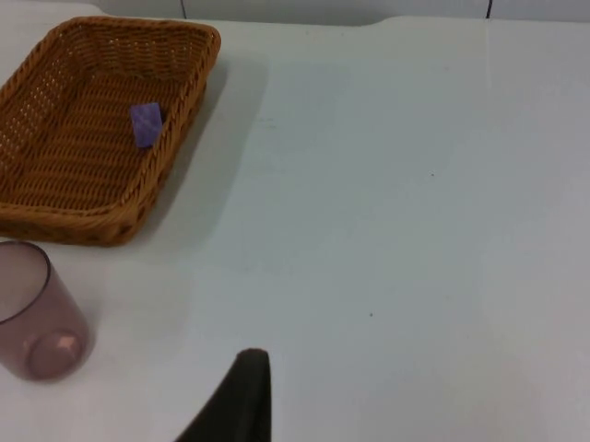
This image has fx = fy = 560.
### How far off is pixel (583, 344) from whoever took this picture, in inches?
approx. 16.2 in

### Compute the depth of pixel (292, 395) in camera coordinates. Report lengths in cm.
approx. 40.1 cm

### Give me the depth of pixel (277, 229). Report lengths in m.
approx. 0.501 m

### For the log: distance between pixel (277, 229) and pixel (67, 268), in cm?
approx. 18.4 cm

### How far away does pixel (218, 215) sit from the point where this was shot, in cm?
approx. 51.7 cm

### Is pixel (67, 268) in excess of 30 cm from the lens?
yes

